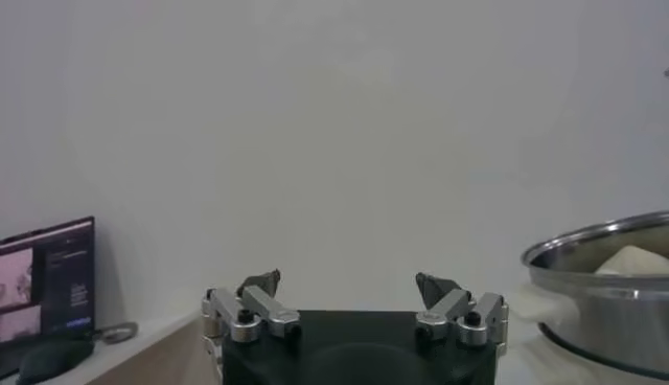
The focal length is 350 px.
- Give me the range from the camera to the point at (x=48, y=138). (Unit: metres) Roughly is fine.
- The point at (x=48, y=138) sits about 0.84 metres away.
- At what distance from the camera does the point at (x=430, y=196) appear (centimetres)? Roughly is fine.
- Approximately 69 centimetres.
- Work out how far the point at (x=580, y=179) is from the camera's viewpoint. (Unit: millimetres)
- It's about 643 millimetres away.
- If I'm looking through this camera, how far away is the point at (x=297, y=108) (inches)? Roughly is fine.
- The depth is 29 inches.
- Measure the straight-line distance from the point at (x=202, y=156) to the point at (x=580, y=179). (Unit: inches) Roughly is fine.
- Roughly 30 inches.
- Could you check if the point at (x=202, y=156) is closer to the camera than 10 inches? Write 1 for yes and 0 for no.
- 0
